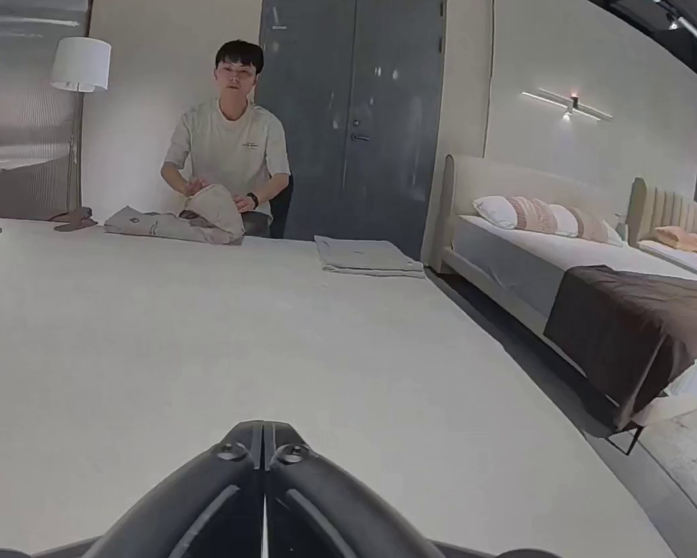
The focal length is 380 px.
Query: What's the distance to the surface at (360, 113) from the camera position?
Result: Roughly 2.68 metres.
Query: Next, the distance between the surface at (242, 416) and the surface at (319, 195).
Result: About 2.51 metres, straight-line.
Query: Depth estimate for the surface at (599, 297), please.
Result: Maybe 1.38 metres.
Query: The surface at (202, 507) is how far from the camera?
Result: About 0.07 metres.
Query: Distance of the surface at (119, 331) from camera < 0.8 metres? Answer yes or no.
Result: yes
